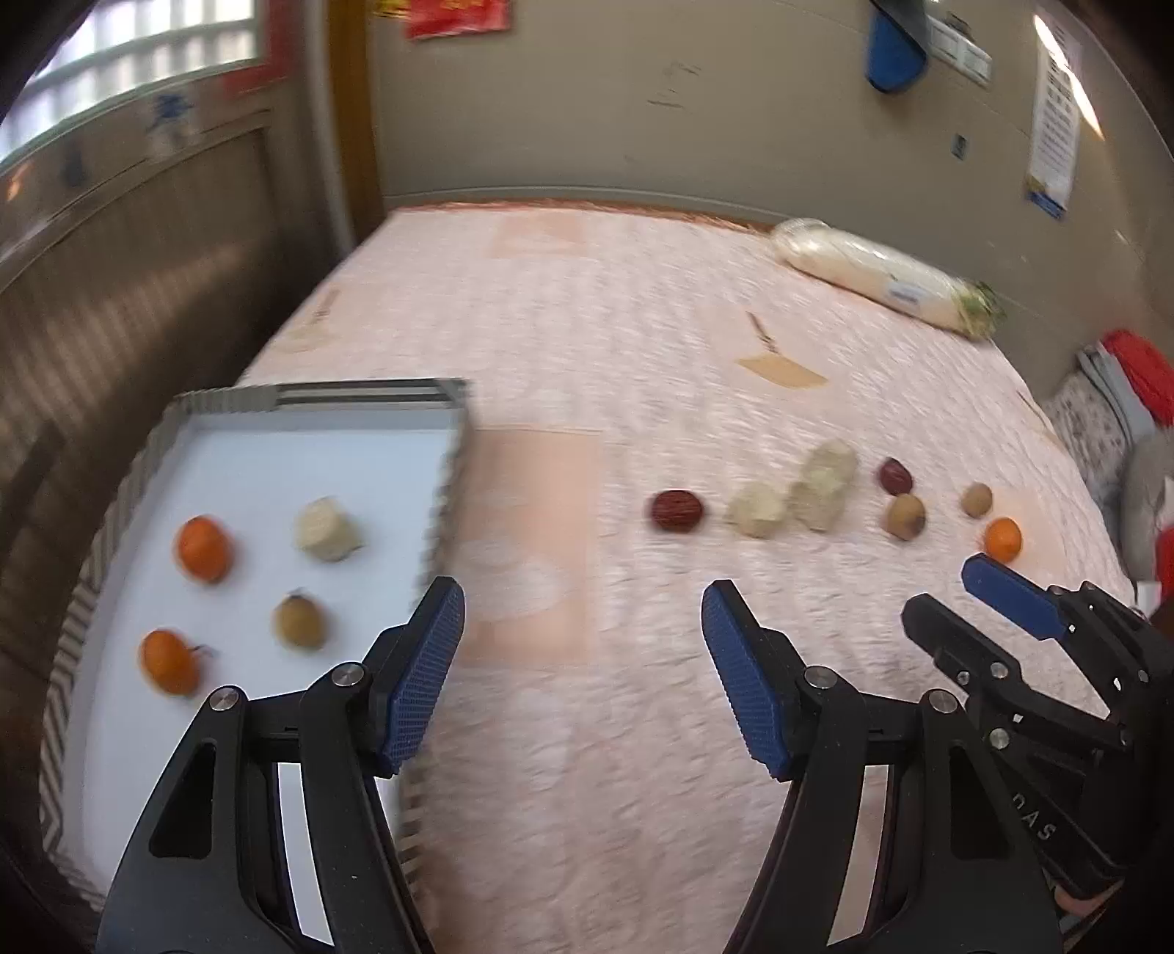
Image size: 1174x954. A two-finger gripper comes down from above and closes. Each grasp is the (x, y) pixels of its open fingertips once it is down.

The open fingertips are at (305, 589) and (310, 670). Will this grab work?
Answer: Yes

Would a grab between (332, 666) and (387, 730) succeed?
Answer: No

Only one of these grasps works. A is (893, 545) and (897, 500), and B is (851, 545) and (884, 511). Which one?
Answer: A

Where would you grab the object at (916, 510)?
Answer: [[861, 495], [936, 540]]

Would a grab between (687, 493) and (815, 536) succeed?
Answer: No

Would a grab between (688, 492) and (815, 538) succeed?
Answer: No

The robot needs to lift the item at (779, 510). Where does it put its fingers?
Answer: [[745, 477], [764, 560]]

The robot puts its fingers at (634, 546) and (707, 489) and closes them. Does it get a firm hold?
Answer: Yes

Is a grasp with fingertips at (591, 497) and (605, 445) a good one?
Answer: No

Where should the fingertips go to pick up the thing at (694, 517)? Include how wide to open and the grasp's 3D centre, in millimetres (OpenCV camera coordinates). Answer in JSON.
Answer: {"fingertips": [[669, 487], [677, 551]], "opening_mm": 38, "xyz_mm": [45, 19, 217]}

